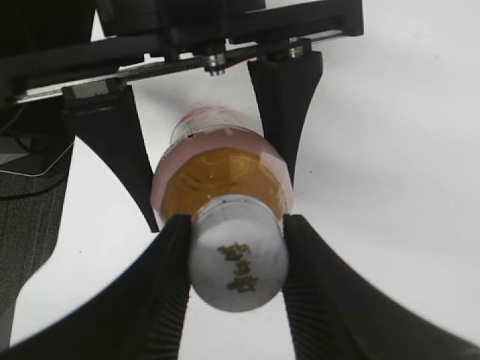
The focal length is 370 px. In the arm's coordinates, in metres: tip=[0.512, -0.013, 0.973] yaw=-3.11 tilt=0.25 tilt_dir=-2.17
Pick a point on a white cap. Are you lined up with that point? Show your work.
White cap: pixel (238, 259)
Spot straight below the gripper: (238, 243)
Error right in the image ≈ -0.003 m
Error up in the image ≈ 0.004 m
Image right, in the arm's axes = (cos(yaw), sin(yaw)) = (cos(-3.11), sin(-3.11)) = (-1.000, -0.032)
Image up, in the arm's axes = (-sin(yaw), cos(yaw)) = (0.032, -1.000)
Move = error right · image right + error up · image up = -0.003 · (-1.000, -0.032) + 0.004 · (0.032, -1.000) = (0.003, -0.004) m
New position = tip + move = (0.512, -0.013) + (0.003, -0.004) = (0.515, -0.017) m
Distance to move = √(0.003² + (-0.004)²) = 0.005 m
Lined up (within 0.02 m)? 0.005 < 0.02, so yes
